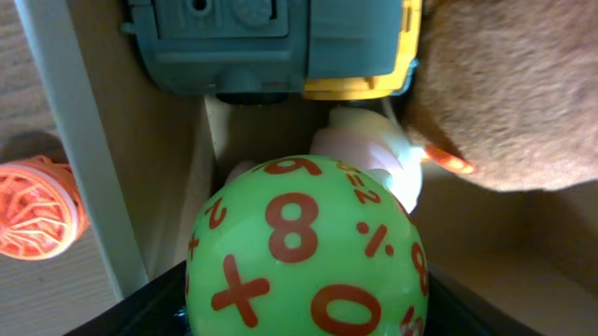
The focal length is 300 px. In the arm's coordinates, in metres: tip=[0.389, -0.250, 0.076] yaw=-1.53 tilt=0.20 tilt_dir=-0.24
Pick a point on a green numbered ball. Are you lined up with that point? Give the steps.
Green numbered ball: at (306, 257)
Spot straight below the gripper: (291, 190)
Error right in the image ≈ 0.000 m
Error up in the image ≈ 0.023 m, ignoring height (the point only appears below the landing spot because of the viewpoint)
Image right, in the arm's axes = (cos(yaw), sin(yaw)) = (cos(-1.53), sin(-1.53)) = (0.041, -0.999)
Image up, in the arm's axes = (-sin(yaw), cos(yaw)) = (0.999, 0.041)
Move = error right × image right + error up × image up = 0.000 × (0.041, -0.999) + 0.023 × (0.999, 0.041) = (0.023, 0.001) m
New position = tip + move = (0.389, -0.250) + (0.023, 0.001) = (0.412, -0.249) m
Length of the move = √(0.023² + 0.001²) = 0.023 m
Lined up (within 0.02 m)? 0.023 ≥ 0.02, so no
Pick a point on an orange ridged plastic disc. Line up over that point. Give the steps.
Orange ridged plastic disc: at (44, 219)
Spot straight below the gripper: (291, 190)
Error right in the image ≈ -0.121 m
Error up in the image ≈ -0.006 m
Image right, in the arm's axes = (cos(yaw), sin(yaw)) = (cos(-1.53), sin(-1.53)) = (0.041, -0.999)
Image up, in the arm's axes = (-sin(yaw), cos(yaw)) = (0.999, 0.041)
Move = error right × image right + error up × image up = -0.121 × (0.041, -0.999) + (-0.006) × (0.999, 0.041) = (-0.011, 0.121) m
New position = tip + move = (0.389, -0.250) + (-0.011, 0.121) = (0.378, -0.129) m
Length of the move = √((-0.011)² + 0.121²) = 0.121 m
Already lined up (within 0.02 m)? 0.121 ≥ 0.02, so no
